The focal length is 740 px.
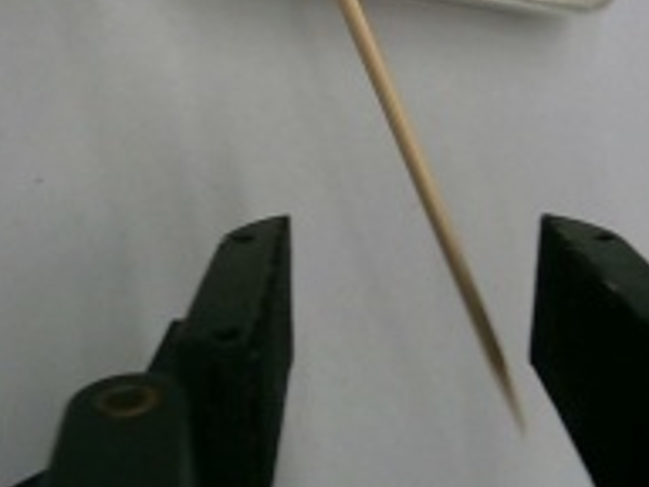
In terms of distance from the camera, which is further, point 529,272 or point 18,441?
point 529,272

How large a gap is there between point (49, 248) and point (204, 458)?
6.5 centimetres

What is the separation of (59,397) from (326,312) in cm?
5.5

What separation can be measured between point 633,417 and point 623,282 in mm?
15

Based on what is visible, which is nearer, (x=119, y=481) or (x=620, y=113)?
(x=119, y=481)

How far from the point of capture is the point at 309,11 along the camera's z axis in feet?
0.535

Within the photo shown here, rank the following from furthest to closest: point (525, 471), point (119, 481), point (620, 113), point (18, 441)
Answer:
point (620, 113) > point (525, 471) > point (18, 441) > point (119, 481)

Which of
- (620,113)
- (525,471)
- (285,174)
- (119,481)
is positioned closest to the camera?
(119,481)

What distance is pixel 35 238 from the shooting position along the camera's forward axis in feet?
0.403

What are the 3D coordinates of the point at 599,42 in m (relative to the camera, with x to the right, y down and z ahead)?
(0.088, -0.064, 0.229)

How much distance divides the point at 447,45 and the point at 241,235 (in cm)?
11.2

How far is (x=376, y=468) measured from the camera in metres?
0.156

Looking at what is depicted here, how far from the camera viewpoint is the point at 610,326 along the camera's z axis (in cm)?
7.9

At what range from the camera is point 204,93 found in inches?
5.71

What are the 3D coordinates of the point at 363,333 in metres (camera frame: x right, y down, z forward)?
(0.009, 0.019, 0.159)

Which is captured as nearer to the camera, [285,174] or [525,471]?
[285,174]

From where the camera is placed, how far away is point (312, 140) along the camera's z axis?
15.9cm

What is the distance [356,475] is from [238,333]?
0.090 meters

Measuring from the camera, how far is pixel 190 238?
0.455ft

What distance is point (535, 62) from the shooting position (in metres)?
0.208

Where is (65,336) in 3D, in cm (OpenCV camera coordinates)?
(-4.2, 1.5, 12.3)

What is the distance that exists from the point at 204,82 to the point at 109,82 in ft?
0.063

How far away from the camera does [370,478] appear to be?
0.506ft
